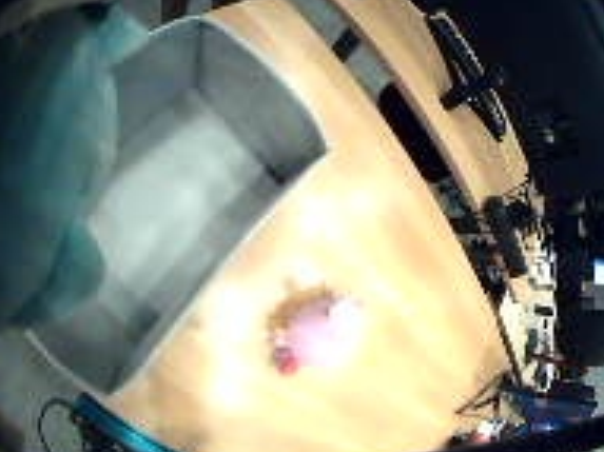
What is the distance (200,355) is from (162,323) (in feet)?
0.43

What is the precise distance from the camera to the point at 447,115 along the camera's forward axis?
482mm

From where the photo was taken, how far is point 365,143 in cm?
45.7

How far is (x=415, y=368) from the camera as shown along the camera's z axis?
1.555ft

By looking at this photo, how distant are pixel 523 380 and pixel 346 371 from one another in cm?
145.9

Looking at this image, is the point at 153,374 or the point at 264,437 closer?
the point at 153,374

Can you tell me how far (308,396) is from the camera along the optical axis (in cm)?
37.5

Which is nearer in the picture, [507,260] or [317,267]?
[317,267]

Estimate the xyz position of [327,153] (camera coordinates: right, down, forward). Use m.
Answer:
(0.024, -0.075, 0.236)

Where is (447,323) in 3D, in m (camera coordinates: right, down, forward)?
(0.383, 0.267, 0.525)

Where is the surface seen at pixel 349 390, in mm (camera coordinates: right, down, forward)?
(84, 332, 406)

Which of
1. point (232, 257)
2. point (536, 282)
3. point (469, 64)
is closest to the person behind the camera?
point (232, 257)

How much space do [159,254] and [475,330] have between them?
0.85 m

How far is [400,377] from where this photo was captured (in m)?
0.46

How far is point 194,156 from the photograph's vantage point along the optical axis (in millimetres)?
332

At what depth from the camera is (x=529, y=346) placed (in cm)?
85.1

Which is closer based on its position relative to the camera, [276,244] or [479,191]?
[276,244]

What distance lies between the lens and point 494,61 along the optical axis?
0.39 meters

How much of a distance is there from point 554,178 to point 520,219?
19.4 cm

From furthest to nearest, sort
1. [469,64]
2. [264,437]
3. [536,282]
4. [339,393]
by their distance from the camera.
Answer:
[536,282]
[469,64]
[339,393]
[264,437]

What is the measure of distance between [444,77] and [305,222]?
1.815 ft

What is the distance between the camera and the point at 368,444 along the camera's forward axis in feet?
1.35

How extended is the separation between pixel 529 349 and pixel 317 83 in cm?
166.5
